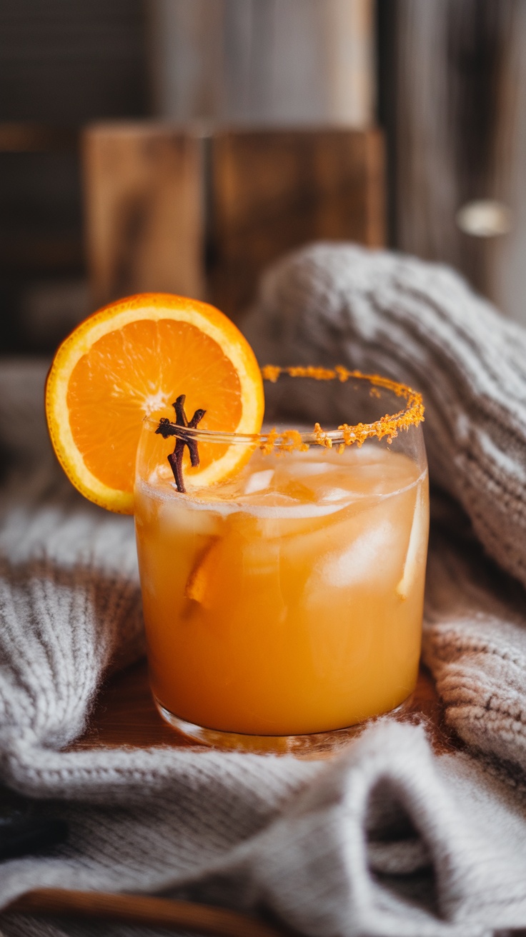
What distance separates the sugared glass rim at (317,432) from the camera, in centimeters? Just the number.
37.6
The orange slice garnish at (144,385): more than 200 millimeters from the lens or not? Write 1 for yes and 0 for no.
1
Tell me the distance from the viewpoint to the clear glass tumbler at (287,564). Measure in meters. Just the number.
0.380
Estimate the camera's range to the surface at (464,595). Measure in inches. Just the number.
18.5
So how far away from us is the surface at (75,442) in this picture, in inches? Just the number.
16.2
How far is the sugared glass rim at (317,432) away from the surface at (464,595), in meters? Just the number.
0.121
